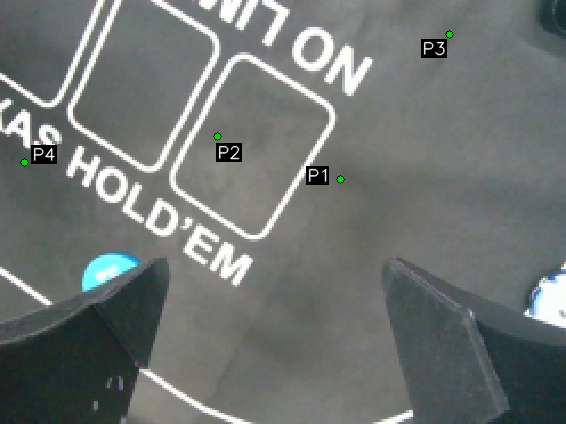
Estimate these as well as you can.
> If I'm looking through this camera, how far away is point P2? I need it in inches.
9.1 inches
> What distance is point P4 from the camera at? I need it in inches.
10.1 inches
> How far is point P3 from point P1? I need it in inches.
3.7 inches
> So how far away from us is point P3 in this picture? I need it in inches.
7.9 inches
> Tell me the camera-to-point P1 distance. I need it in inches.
8.8 inches
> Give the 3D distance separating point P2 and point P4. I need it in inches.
5.5 inches
